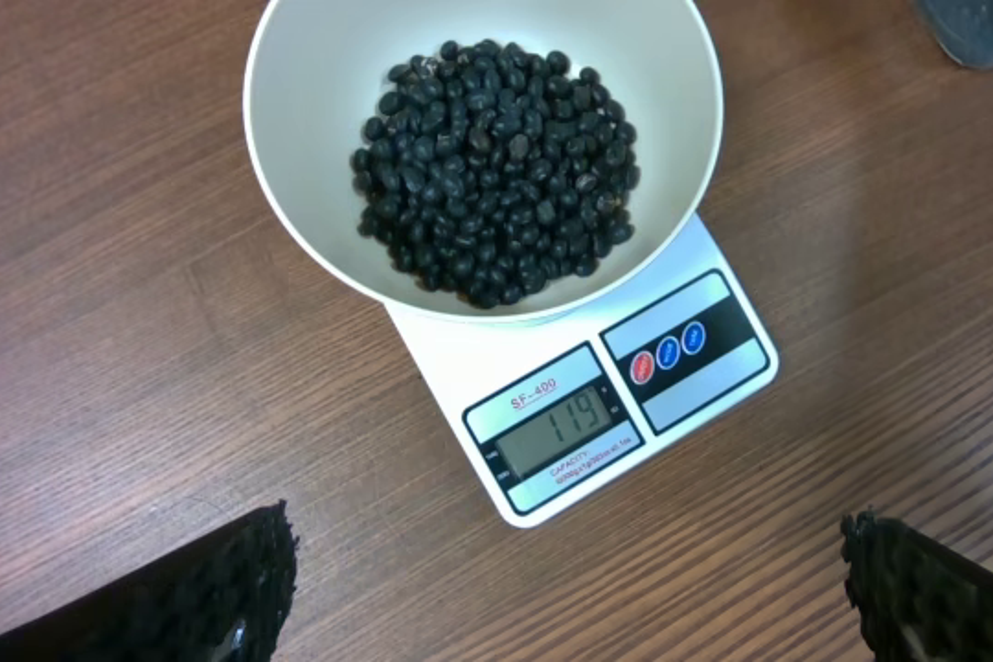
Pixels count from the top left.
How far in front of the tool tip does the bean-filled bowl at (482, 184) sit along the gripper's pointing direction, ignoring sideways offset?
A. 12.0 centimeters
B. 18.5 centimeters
B. 18.5 centimeters
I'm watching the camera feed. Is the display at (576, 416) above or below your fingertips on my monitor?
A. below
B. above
B. above
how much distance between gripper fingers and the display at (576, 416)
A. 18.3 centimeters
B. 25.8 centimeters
A. 18.3 centimeters
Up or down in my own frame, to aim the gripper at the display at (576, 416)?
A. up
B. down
B. down
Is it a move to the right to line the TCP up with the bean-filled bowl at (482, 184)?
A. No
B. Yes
A. No
